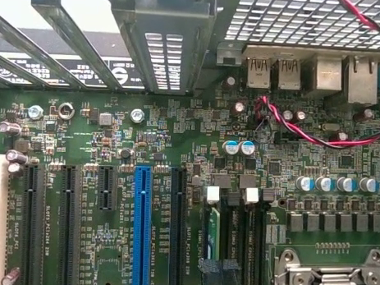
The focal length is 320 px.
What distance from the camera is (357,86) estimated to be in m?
0.171

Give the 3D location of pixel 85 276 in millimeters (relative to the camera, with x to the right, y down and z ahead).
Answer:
(-61, 78, 188)

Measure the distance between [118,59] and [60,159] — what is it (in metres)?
0.086

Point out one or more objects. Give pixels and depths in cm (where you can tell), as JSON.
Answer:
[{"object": "red-black wire", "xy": [351, 140]}, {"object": "processor socket", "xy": [327, 277], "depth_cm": 19.0}, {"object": "ram", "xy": [212, 232], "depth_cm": 17.8}]

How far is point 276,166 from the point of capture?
0.645 ft

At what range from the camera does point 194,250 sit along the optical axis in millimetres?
192

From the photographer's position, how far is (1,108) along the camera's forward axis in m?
0.191

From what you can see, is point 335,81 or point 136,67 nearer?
point 136,67

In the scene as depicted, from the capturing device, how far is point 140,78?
163 mm

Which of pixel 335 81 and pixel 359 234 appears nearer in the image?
pixel 335 81

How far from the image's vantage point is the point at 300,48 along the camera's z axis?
6.49 inches

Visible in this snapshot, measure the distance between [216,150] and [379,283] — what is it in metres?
0.129

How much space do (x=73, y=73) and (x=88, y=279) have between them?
0.384 feet

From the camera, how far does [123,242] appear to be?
190 millimetres

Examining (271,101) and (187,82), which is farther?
(271,101)

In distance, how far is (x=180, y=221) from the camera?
0.615ft

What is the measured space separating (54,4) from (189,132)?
118 millimetres

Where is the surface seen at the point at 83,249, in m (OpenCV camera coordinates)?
(-0.062, 0.062, 0.189)
